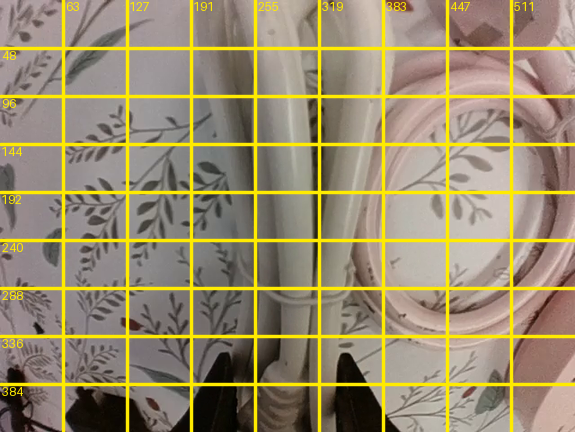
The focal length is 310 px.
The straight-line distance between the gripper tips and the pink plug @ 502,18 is 142 millimeters.
